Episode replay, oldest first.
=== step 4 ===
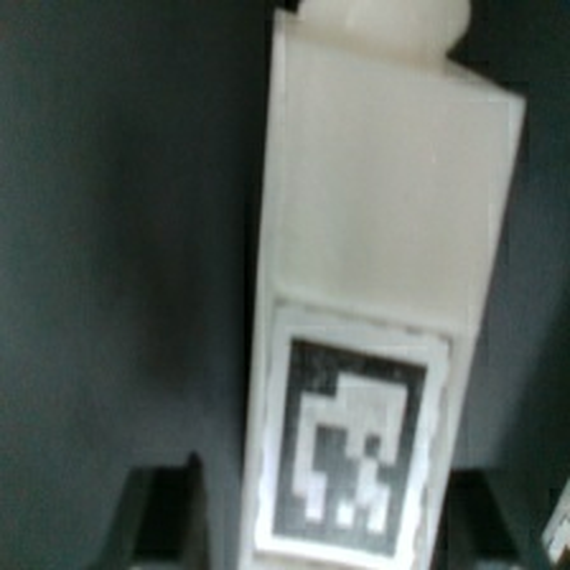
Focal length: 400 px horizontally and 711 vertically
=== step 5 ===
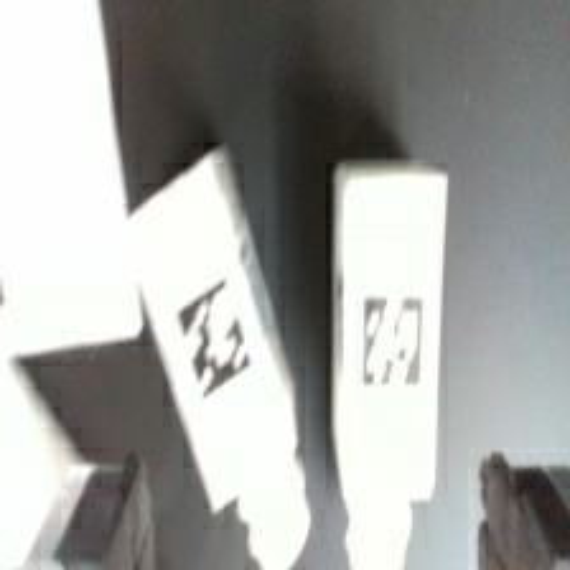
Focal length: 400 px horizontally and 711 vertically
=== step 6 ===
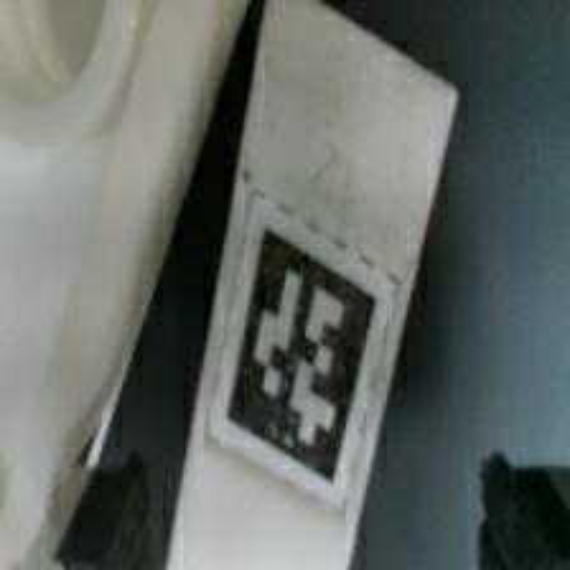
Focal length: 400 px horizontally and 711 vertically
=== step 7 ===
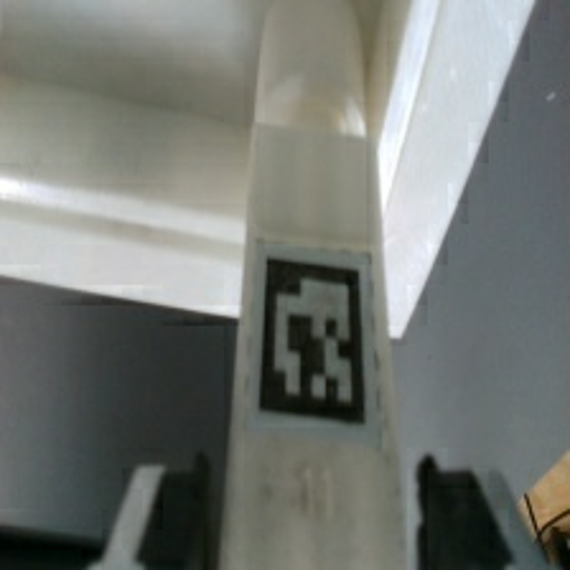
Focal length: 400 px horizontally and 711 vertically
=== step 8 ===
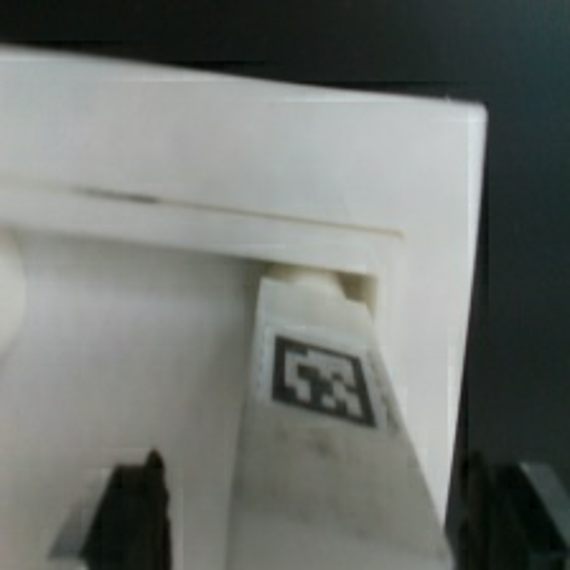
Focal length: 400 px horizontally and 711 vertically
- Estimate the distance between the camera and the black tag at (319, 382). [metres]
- About 0.09 m
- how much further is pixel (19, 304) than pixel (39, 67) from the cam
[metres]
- About 0.04 m
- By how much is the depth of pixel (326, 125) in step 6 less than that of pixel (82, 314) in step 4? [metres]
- 0.02 m
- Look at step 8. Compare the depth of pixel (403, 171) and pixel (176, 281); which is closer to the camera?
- Pixel (403, 171)
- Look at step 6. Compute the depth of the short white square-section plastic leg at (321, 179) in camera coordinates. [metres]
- About 0.06 m
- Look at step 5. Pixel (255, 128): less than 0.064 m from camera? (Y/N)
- N
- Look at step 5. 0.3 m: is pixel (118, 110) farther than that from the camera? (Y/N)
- N
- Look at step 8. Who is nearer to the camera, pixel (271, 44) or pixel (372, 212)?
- Pixel (372, 212)
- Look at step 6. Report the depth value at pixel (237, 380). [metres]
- About 0.07 m
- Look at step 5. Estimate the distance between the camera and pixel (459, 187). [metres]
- About 0.16 m
